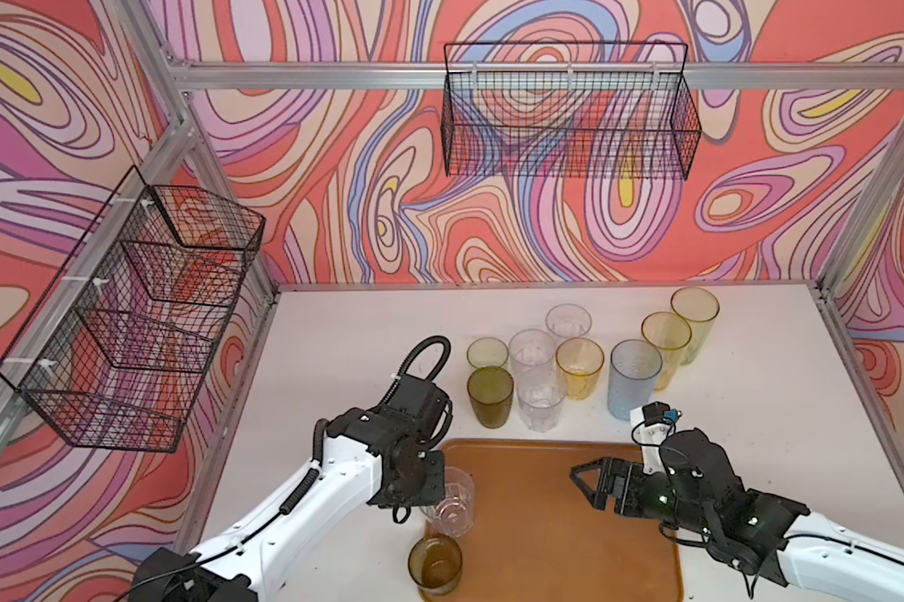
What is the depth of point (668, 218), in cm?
115.7
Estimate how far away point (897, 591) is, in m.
0.495
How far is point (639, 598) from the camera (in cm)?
83.6
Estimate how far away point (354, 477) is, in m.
0.550
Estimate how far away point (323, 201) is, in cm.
111.5
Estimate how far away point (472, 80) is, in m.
0.895
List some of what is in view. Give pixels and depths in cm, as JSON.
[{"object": "clear glass back", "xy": [565, 320], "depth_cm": 112.5}, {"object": "pale green glass", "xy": [482, 352], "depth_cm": 103.8}, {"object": "tall yellow glass", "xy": [669, 333], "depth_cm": 104.3}]
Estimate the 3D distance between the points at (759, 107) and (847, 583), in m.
0.769
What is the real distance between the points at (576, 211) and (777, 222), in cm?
39.9
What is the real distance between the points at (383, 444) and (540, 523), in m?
0.405
